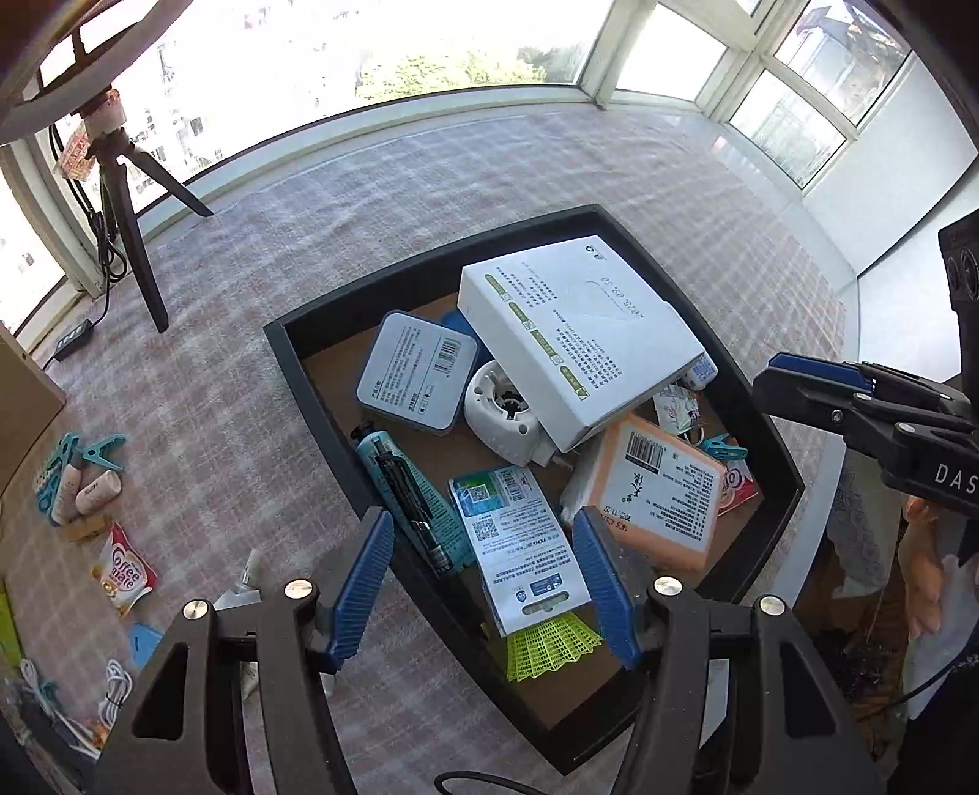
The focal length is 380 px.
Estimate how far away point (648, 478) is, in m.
0.217
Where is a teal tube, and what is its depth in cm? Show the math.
Location: (446, 525)
Opposite edges: (358, 425), (464, 567)
Span in the image = sqrt((464 - 358)^2 + (567 - 425)^2) = 177 px
True span: about 10.4 cm
Distance from the camera = focal length * true span / span in the image = 380 * 10.4 / 177 = 22.3 cm
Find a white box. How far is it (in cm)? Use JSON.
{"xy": [586, 340], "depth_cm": 19.5}
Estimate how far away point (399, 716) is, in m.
0.179
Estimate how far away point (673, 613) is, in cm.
6.4
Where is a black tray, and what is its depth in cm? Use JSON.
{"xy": [426, 277], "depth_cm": 25.9}
